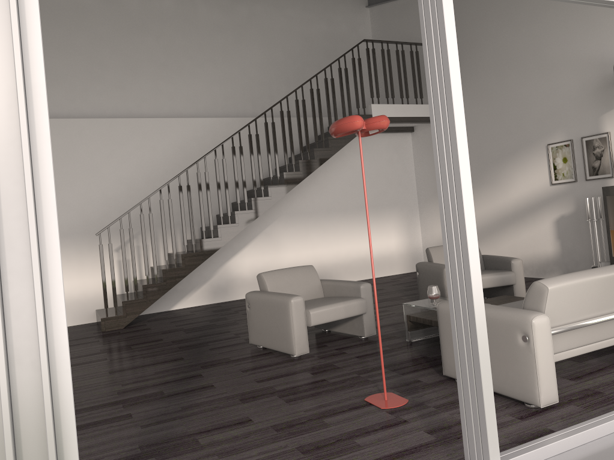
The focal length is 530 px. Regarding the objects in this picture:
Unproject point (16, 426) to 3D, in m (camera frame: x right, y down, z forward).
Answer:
(-0.79, 0.53, 1.47)

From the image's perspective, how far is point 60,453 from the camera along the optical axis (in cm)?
152

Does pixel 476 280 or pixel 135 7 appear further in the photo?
pixel 135 7

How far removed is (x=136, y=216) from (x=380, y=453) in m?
6.30

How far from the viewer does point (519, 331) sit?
3.03 m

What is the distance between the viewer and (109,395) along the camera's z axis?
4103mm

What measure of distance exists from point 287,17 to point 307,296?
22.8 ft

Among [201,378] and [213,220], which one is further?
[213,220]

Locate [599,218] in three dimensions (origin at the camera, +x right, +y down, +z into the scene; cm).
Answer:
(362, -14, 660)

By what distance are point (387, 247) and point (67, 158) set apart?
566 cm

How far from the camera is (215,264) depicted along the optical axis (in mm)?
8591

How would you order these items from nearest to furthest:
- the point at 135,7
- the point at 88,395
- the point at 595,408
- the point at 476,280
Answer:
the point at 476,280, the point at 595,408, the point at 88,395, the point at 135,7

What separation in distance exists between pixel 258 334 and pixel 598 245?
439 cm

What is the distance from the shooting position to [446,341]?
3610mm

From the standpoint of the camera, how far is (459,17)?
346 inches

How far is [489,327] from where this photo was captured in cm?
323

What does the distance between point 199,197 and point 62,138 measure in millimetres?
2216

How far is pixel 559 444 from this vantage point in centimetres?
245

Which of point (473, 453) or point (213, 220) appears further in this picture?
point (213, 220)

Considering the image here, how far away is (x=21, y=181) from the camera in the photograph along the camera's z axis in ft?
4.87

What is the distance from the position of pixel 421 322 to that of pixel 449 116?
2.78 meters

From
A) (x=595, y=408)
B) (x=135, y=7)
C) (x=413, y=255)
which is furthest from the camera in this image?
(x=413, y=255)

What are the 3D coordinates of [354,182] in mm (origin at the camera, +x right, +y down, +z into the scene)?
(875, -871, 9734)
